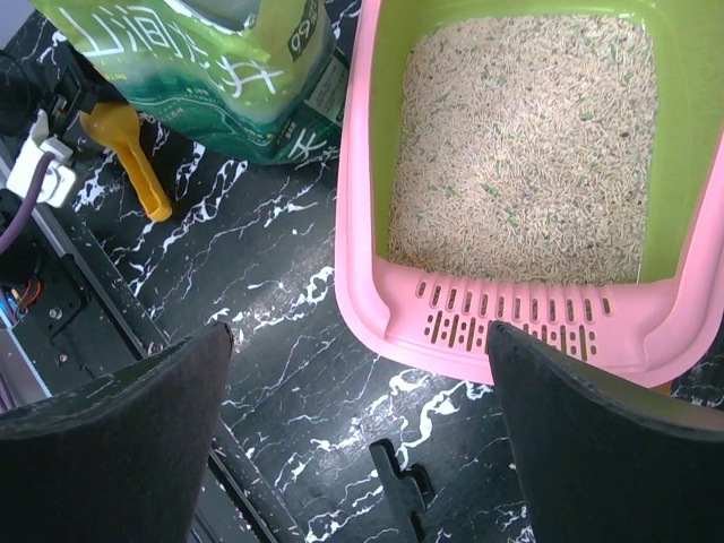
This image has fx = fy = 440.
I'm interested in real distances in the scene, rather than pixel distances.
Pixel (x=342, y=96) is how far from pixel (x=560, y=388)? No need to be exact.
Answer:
~0.36 metres
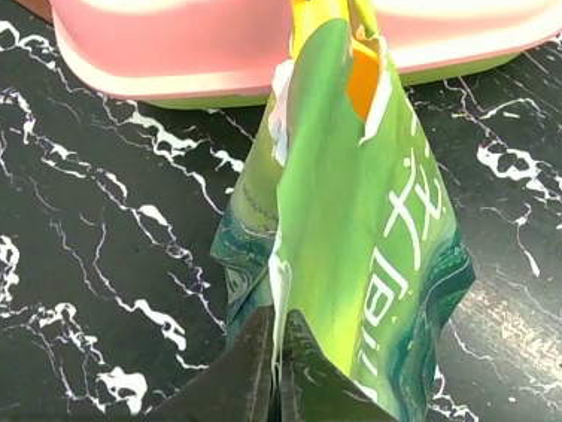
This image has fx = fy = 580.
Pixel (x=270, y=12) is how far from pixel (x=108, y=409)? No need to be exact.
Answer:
~0.30 metres
